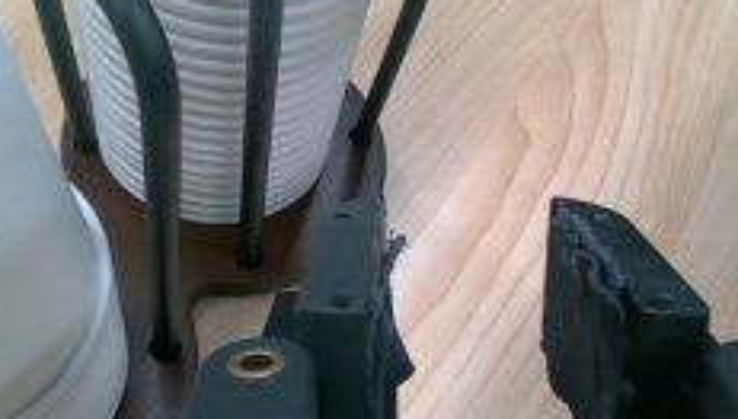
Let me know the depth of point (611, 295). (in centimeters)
8
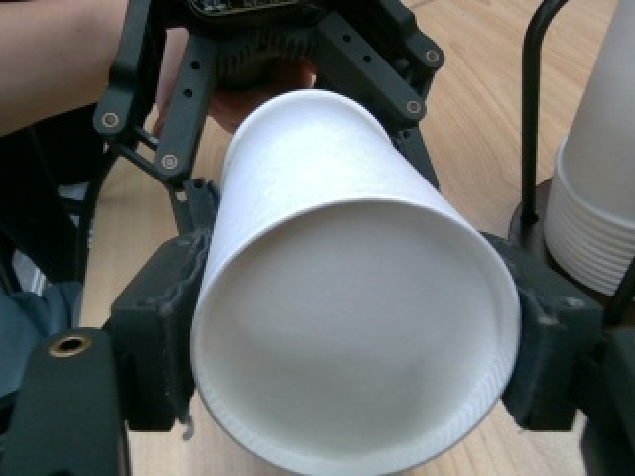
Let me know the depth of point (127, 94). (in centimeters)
14
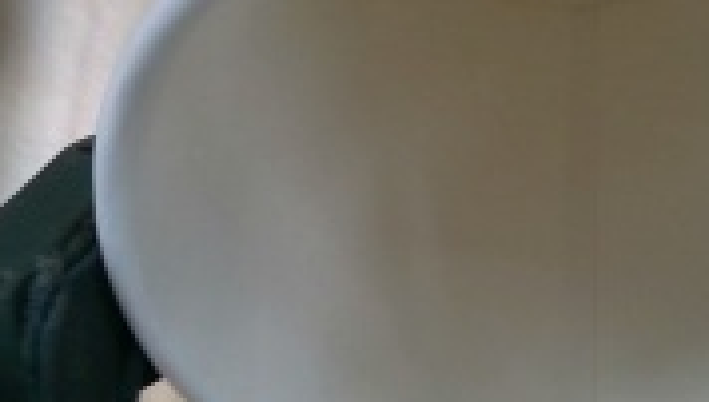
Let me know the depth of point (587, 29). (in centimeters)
12
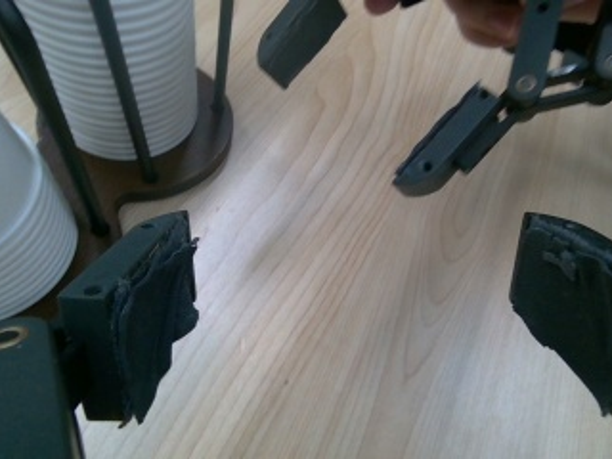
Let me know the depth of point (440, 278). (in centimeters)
24
